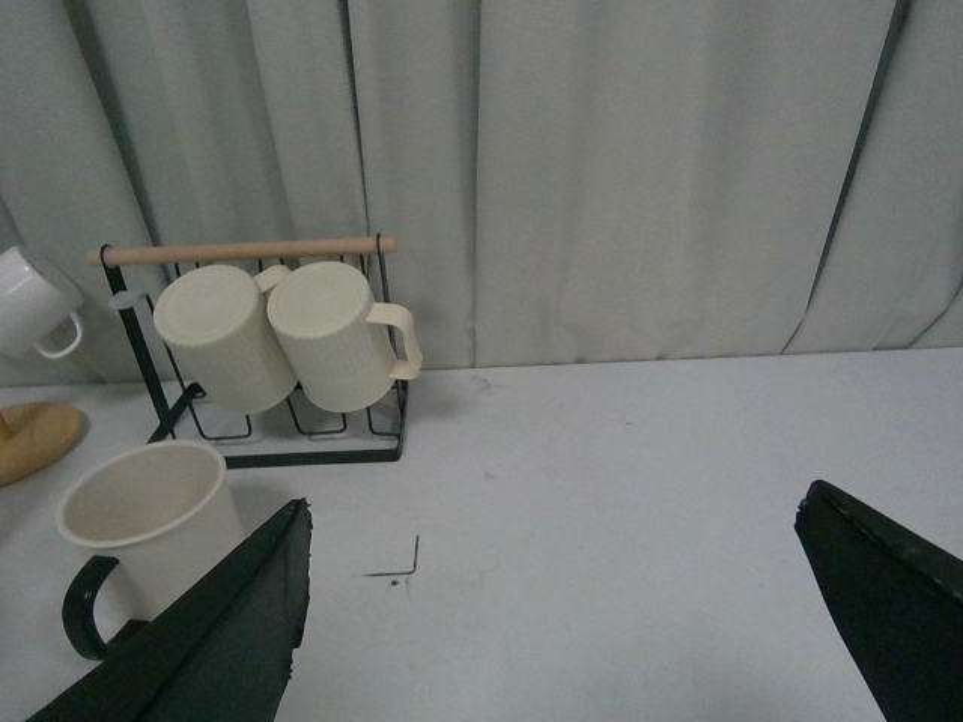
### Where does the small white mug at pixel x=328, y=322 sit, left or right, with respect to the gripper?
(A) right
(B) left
B

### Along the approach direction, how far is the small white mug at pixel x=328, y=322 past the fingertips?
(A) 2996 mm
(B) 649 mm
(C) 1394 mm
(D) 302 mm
D

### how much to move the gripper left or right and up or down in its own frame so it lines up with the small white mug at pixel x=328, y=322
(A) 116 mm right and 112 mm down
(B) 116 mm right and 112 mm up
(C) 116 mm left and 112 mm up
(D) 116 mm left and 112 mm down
D

